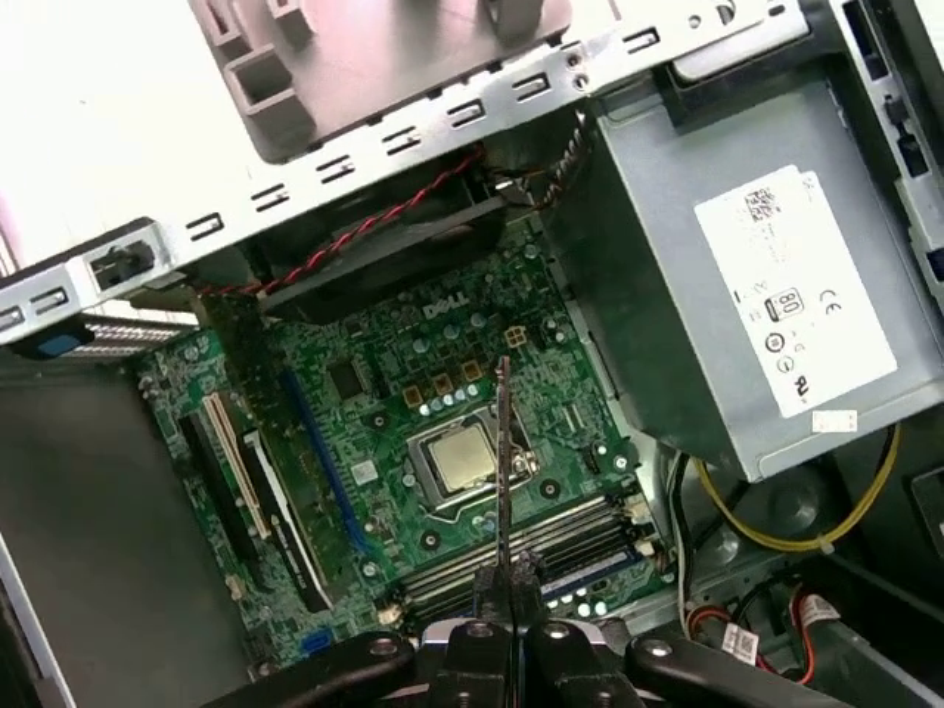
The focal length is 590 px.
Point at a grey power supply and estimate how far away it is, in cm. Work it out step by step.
Position in the image: (752, 295)
Opposite edges: (686, 132), (820, 452)
Size in pixels = √((820 - 686)² + (452 - 132)²) = 347 px
True size ≈ 11.7 cm
Distance from the camera = focal length × true size / size in pixels = 590 × 11.7 / 347 = 19.9 cm
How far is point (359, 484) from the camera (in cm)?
33.8
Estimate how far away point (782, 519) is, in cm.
34.9
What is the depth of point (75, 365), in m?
0.288
